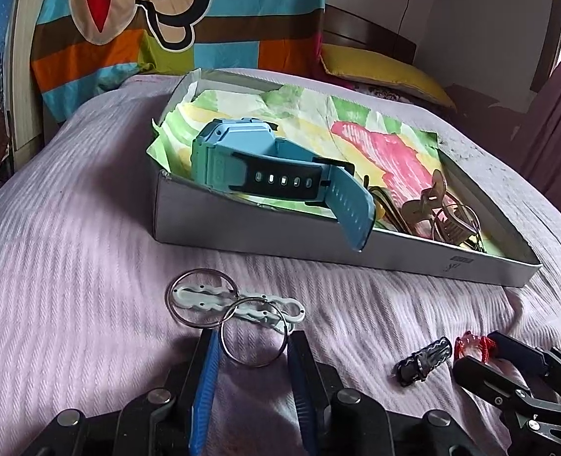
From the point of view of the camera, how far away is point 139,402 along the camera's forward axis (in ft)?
0.20

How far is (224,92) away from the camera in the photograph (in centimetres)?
31.0

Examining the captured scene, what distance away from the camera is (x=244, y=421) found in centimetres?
8.3

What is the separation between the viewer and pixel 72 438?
0.04m

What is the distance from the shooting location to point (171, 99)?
0.643 ft

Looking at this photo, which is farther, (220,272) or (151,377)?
(220,272)

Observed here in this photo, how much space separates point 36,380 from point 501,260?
271 mm

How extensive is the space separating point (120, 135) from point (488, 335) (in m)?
0.29

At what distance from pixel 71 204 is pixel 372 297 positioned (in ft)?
0.51

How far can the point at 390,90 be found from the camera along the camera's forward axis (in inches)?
45.39

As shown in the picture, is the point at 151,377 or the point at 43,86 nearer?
the point at 151,377

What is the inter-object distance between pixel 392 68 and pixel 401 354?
1355 millimetres

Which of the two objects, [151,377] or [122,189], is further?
[122,189]

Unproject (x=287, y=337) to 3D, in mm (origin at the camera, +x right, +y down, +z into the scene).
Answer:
(3, 44, 118)

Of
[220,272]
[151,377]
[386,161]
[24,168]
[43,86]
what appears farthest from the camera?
[43,86]

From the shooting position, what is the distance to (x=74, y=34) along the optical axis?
786 mm

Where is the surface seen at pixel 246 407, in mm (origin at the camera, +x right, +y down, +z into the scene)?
(-10, 59, 87)

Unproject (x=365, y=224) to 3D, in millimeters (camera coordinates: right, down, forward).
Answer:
(29, -2, 101)

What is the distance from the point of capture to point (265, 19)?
3.856ft

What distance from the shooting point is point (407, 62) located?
156.0 cm

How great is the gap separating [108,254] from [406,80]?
4.504 feet

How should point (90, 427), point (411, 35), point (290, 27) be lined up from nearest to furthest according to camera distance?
point (90, 427), point (290, 27), point (411, 35)

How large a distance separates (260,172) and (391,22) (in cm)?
187.4
